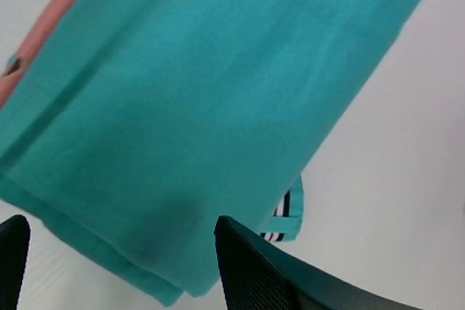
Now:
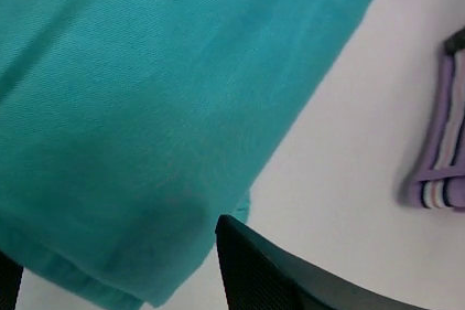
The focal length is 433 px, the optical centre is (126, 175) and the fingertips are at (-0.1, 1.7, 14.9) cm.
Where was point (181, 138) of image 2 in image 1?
[204, 148]
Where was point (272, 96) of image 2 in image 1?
[296, 109]
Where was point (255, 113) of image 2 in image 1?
[277, 124]
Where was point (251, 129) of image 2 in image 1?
[275, 139]
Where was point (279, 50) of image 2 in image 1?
[300, 68]
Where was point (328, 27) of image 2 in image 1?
[353, 46]
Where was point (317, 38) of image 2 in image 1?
[341, 56]
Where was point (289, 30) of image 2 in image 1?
[310, 51]
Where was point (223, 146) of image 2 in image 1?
[244, 155]
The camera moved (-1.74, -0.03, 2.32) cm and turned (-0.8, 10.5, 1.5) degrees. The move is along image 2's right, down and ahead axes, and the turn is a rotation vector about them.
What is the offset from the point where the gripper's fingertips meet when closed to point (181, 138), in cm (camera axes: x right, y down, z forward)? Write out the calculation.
In image 1: (204, 148)
Lens distortion: small
With the camera's turn undone = (204, 148) rotated by (0.8, -10.5, -1.5) degrees = (123, 141)
Shift in x = 123 - 181 = -58 px
Pixels from centre = 123 - 126 = -3 px
Depth = (focal length * move right - pixels from centre * move ahead) / shift = (433 * (-1.74) - (-3) * 2.32) / (-58) = (-753.42 - (-6.96)) / (-58) = -746.46 / (-58) = 12.9 cm
Right of the camera = (x - centre x) * depth / focal length = (181 - 126) * 12.9 / 433 = 1.6 cm
Down from the camera = (y - centre y) * depth / focal length = (138 - 175) * 12.9 / 433 = -1.1 cm
From the fingertips = (right, down, depth) - fingertips = (1.6, -1.1, 12.9) - (-0.1, 1.7, 14.9) = (1.7, -2.8, -2.0) cm
Would the fingertips close on that exact spot? no
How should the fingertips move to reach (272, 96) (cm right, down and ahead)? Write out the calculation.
In image 1: (296, 109)
Lens distortion: small
With the camera's turn undone = (296, 109) rotated by (0.8, -10.5, -1.5) degrees = (208, 103)
Shift in x = 208 - 272 = -64 px
Pixels from centre = 208 - 126 = 82 px
Depth = (focal length * move right - pixels from centre * move ahead) / shift = (433 * (-1.74) - 82 * 2.32) / (-64) = (-753.42 - 190.24) / (-64) = -943.66 / (-64) = 14.7 cm
Right of the camera = (x - centre x) * depth / focal length = (272 - 126) * 14.7 / 433 = 5.0 cm
Down from the camera = (y - centre y) * depth / focal length = (96 - 175) * 14.7 / 433 = -2.7 cm
From the fingertips = (right, down, depth) - fingertips = (5.0, -2.7, 14.7) - (-0.1, 1.7, 14.9) = (5.1, -4.4, -0.2) cm
Would the fingertips close on that exact spot? no
